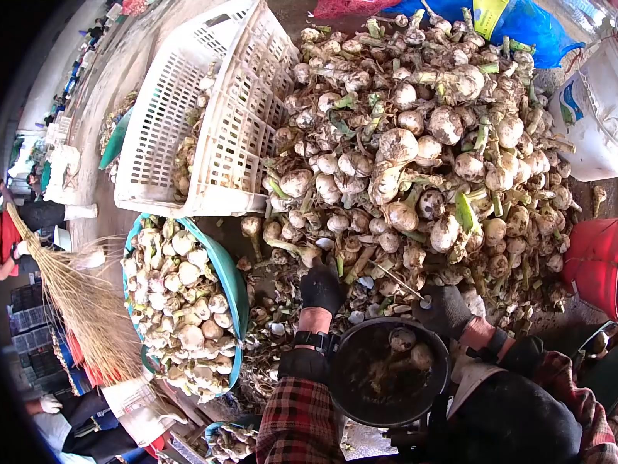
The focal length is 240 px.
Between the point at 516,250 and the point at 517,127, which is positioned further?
the point at 516,250

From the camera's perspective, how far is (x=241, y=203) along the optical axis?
50.9cm

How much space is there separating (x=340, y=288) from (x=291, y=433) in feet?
0.94

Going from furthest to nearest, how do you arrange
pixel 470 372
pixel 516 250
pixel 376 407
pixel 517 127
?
pixel 376 407
pixel 516 250
pixel 470 372
pixel 517 127

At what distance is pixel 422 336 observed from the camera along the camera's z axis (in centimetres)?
45.0

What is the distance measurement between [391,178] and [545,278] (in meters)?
0.53

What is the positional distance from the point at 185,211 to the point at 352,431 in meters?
0.78

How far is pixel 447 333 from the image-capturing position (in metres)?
0.31

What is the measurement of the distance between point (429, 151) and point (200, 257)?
486 millimetres

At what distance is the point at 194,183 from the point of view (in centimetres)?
35.0

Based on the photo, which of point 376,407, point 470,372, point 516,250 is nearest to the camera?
point 470,372

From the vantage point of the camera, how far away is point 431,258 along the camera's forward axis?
441 millimetres

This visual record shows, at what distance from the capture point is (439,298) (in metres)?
0.33

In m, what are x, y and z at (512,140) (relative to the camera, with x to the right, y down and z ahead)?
(0.311, -0.151, 0.249)

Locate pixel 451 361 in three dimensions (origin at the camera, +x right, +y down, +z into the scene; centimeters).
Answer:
(29.0, 27.5, 37.8)

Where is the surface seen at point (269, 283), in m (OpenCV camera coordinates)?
(-0.107, 0.137, 0.621)

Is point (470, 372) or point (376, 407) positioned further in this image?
point (376, 407)

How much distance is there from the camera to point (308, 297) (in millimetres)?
432

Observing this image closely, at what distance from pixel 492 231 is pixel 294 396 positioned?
41.9 centimetres

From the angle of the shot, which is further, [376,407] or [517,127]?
[376,407]

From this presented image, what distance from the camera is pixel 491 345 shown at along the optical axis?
0.24 metres

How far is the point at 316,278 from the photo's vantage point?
1.438 ft

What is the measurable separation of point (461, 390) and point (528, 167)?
42.0 cm
